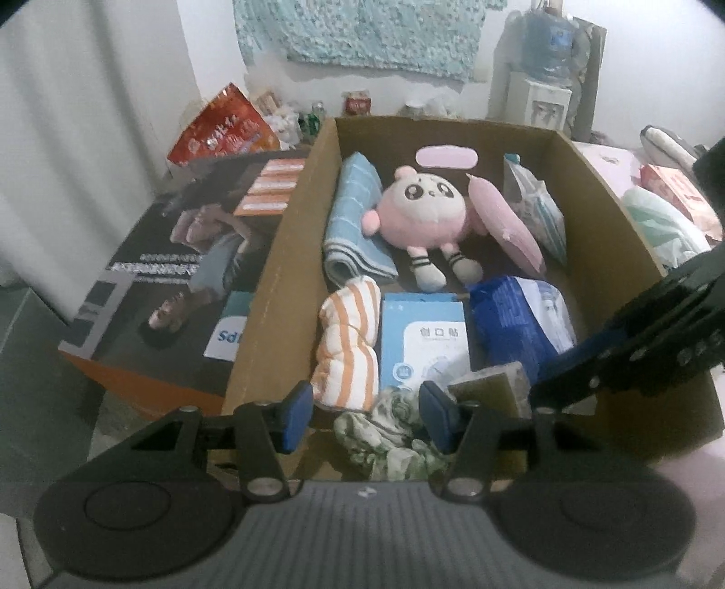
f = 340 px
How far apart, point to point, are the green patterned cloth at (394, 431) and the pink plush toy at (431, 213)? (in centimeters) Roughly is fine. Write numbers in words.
twenty centimetres
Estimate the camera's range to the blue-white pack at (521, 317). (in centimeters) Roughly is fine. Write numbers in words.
twenty-four centimetres
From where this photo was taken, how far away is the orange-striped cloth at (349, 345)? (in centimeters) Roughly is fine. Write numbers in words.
twenty-five centimetres
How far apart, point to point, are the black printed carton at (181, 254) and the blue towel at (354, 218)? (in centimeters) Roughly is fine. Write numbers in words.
thirty-two centimetres
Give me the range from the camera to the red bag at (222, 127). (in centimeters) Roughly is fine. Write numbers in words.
one hundred fifteen centimetres
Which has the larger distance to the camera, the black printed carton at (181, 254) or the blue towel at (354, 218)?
the black printed carton
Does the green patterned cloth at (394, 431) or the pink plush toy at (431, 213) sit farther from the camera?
the pink plush toy
